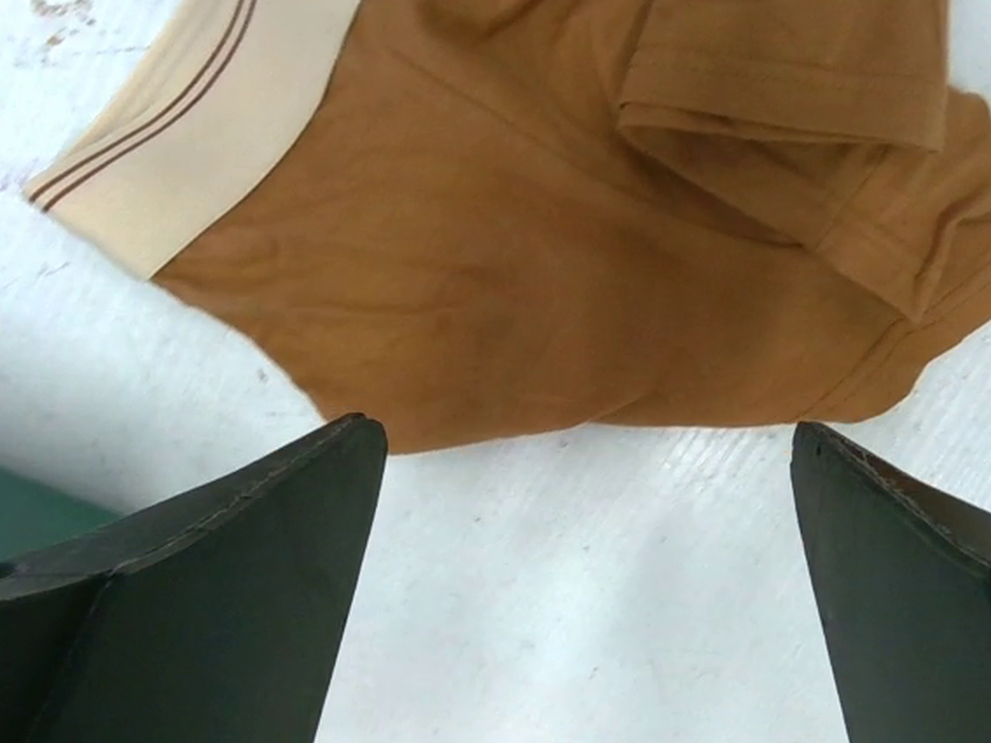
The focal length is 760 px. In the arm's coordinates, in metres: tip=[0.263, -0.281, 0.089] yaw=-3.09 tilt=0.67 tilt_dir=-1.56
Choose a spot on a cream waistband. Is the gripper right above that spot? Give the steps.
Cream waistband: at (203, 119)
Where the gripper would land: (586, 351)
Offset right in the picture: about -0.105 m
Offset up in the picture: about 0.065 m
Picture right, in the arm's axes = (cos(yaw), sin(yaw)) = (cos(-3.09), sin(-3.09)) = (-0.999, -0.052)
Picture up, in the arm's axes = (-sin(yaw), cos(yaw)) = (0.052, -0.999)
Move = offset right * picture right + offset up * picture up = -0.105 * (-0.999, -0.052) + 0.065 * (0.052, -0.999) = (0.108, -0.059) m
Goal = tip + move = (0.263, -0.281) + (0.108, -0.059) = (0.371, -0.340) m
Length of the move = sqrt(0.108^2 + (-0.059)^2) = 0.123 m
Lined up (within 0.02 m)? 0.123 >= 0.02, so no
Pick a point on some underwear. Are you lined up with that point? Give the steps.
Underwear: at (565, 172)
Where the gripper would land: (586, 351)
Offset right in the picture: about -0.005 m
Offset up in the picture: about 0.051 m
Picture right, in the arm's axes = (cos(yaw), sin(yaw)) = (cos(-3.09), sin(-3.09)) = (-0.999, -0.052)
Picture up, in the arm's axes = (-sin(yaw), cos(yaw)) = (0.052, -0.999)
Move = offset right * picture right + offset up * picture up = -0.005 * (-0.999, -0.052) + 0.051 * (0.052, -0.999) = (0.008, -0.051) m
Goal = tip + move = (0.263, -0.281) + (0.008, -0.051) = (0.271, -0.332) m
Length of the move = sqrt(0.008^2 + (-0.051)^2) = 0.052 m
Lined up (within 0.02 m)? 0.052 >= 0.02, so no
